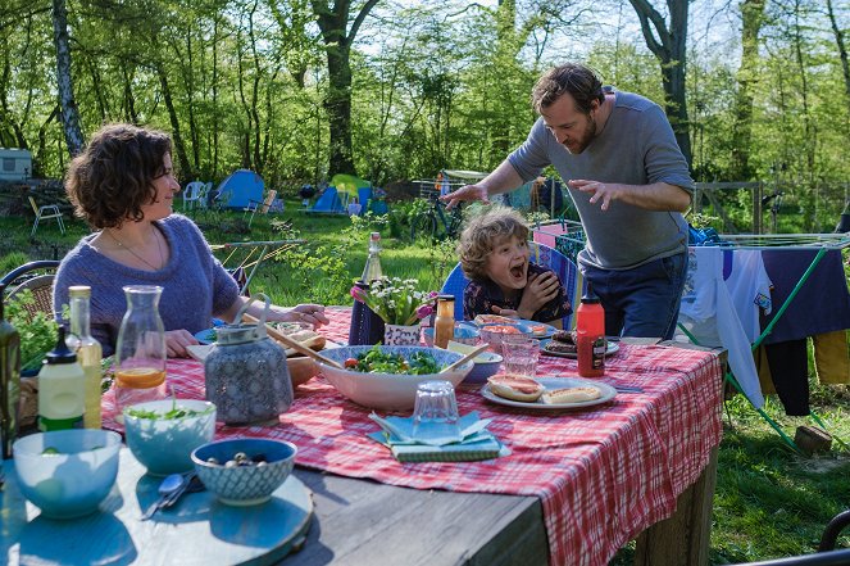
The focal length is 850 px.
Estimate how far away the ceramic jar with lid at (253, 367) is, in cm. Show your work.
Edge pixels: (258, 294), (258, 425)
Physical size parallel to the image plane ~ 22.5 cm
Size in pixels = 425 - 294 = 131 px
Depth = focal length * physical size / size in pixels = 850 * 22.5 / 131 = 146.0 cm
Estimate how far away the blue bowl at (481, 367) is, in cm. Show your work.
Edge pixels: (490, 351), (478, 384)
Physical size parallel to the image plane ~ 7.5 cm
Size in pixels = sqrt((490 - 478)**2 + (384 - 351)**2) = 35 px
Depth = focal length * physical size / size in pixels = 850 * 7.5 / 35 = 182.1 cm
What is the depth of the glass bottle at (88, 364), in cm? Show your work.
Edge pixels: (73, 286), (99, 428)
Physical size parallel to the image plane ~ 23.3 cm
Size in pixels = sqrt((99 - 73)**2 + (428 - 286)**2) = 144 px
Depth = focal length * physical size / size in pixels = 850 * 23.3 / 144 = 137.5 cm
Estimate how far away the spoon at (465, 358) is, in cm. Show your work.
Edge pixels: (443, 372), (487, 343)
Physical size parallel to the image plane ~ 10.0 cm
Size in pixels = sqrt((487 - 443)**2 + (372 - 343)**2) = 53 px
Depth = focal length * physical size / size in pixels = 850 * 10.0 / 53 = 160.4 cm
